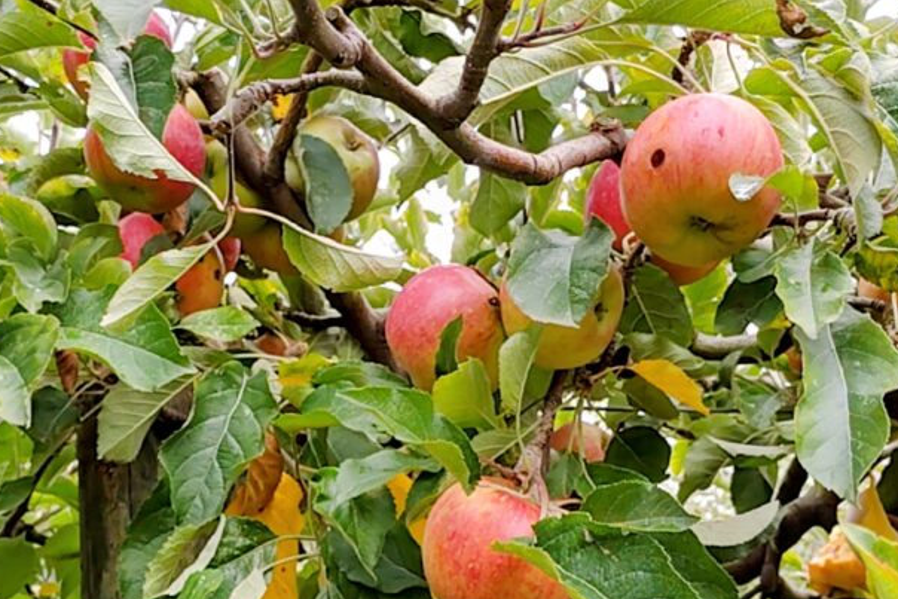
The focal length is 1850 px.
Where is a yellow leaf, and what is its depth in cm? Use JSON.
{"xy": [286, 555], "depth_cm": 81.0}
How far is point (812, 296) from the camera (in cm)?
69.1
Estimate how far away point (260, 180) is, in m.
0.863
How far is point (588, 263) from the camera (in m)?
0.745
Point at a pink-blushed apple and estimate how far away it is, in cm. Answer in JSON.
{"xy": [699, 182], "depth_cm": 70.6}
